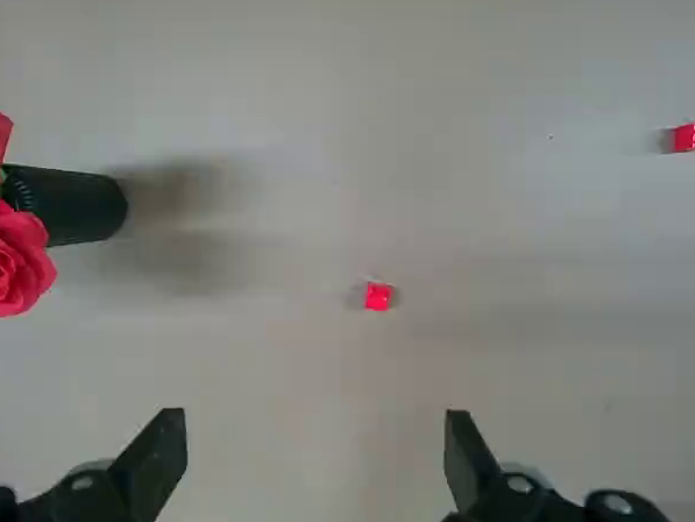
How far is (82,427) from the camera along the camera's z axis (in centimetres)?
69.0

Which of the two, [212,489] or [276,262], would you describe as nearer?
[276,262]

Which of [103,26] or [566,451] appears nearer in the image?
[103,26]

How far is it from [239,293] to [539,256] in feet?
1.409

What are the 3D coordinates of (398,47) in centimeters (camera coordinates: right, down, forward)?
(6.8, -28.6, 60.8)

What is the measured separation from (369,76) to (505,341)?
0.417 m

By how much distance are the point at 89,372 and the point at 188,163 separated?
0.355 metres

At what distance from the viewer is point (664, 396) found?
2.126 feet

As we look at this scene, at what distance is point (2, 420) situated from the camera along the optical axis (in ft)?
2.277

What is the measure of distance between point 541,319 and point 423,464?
0.278 m

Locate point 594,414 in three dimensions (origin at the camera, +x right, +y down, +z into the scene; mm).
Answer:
(361, 224, 655)

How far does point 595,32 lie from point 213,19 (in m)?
0.507

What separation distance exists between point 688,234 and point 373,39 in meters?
0.506

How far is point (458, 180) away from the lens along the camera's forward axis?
62.5 cm

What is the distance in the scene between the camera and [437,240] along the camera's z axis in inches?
25.01

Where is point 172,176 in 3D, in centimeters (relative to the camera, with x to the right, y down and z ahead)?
(-24.8, -12.0, 63.9)

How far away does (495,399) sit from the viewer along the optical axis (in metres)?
0.659

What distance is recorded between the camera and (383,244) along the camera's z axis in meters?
0.639

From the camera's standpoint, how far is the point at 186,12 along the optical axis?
61.4cm

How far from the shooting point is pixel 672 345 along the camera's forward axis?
639mm

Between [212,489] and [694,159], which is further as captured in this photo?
[212,489]
